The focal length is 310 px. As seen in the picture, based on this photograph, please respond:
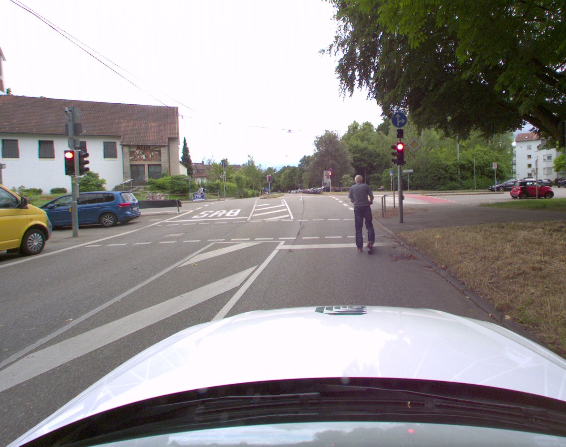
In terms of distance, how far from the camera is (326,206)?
835 inches

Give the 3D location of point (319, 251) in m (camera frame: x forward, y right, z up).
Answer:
(7.69, 0.92, -0.65)

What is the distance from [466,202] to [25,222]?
72.2 ft

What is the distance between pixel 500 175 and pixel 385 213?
111ft

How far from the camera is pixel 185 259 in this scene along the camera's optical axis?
24.3 feet

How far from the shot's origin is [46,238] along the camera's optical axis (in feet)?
31.9

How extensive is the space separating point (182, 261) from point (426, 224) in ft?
25.8

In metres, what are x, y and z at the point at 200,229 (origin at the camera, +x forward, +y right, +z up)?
(12.88, -3.02, -0.16)

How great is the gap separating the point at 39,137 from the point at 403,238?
4966 cm

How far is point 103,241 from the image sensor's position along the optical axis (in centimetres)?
1105

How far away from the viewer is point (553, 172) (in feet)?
183

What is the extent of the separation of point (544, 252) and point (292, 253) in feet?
16.5

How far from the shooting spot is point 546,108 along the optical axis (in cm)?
1157

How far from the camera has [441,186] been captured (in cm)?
3875

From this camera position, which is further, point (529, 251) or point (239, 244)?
point (239, 244)

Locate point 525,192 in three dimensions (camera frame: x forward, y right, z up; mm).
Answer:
(21620, 19009, 2212)

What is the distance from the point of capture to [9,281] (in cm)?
659

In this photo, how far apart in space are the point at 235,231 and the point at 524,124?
51.1ft

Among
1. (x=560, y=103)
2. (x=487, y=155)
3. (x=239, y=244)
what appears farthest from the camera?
(x=487, y=155)

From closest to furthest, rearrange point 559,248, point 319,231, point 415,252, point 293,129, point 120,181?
point 559,248 → point 415,252 → point 319,231 → point 293,129 → point 120,181

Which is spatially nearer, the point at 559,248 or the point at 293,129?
the point at 559,248

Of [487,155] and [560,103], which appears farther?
[487,155]

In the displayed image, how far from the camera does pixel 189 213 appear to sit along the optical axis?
20.9 m
